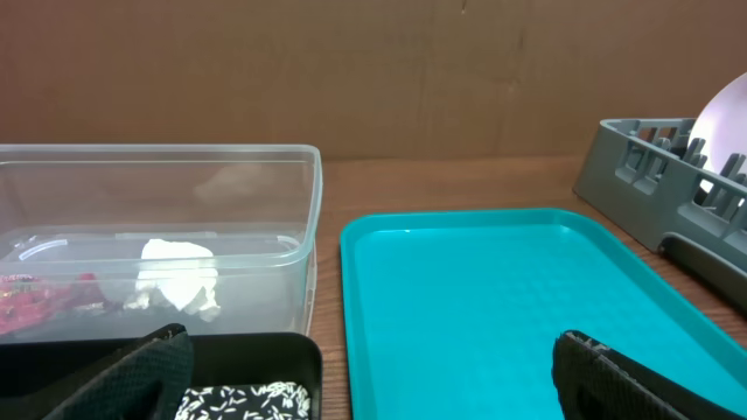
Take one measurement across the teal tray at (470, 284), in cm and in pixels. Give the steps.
Actual size ~ 30.7 cm
Edge pixels: (345, 318), (698, 310)
Size in the image = sqrt((698 - 345)**2 + (318 - 310)**2) = 353 px
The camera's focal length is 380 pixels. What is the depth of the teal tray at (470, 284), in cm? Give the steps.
Depth = focal length * actual size / size in the image = 380 * 30.7 / 353 = 33.0 cm
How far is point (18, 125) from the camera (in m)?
0.532
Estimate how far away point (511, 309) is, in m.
0.335
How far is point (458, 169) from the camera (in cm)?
59.6
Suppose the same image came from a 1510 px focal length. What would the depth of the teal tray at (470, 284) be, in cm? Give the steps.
Depth = focal length * actual size / size in the image = 1510 * 30.7 / 353 = 131.3 cm
